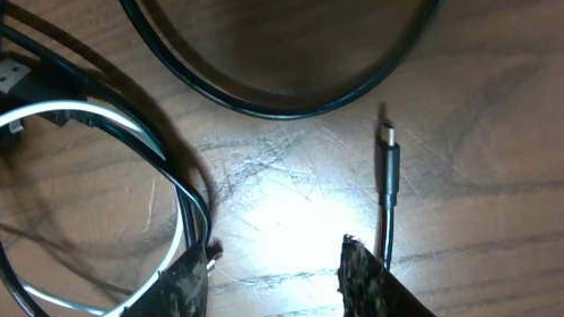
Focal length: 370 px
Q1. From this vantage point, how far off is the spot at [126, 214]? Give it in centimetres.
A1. It's 15 cm away.

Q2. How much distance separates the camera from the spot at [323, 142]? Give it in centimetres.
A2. It's roughly 14 cm from the lens.

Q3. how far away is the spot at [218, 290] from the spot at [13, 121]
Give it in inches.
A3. It comes to 4 in.

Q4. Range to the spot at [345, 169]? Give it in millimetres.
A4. The camera is 142 mm from the spot at [345, 169].

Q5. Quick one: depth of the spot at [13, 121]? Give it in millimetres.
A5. About 136 mm.

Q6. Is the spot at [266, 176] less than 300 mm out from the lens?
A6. yes

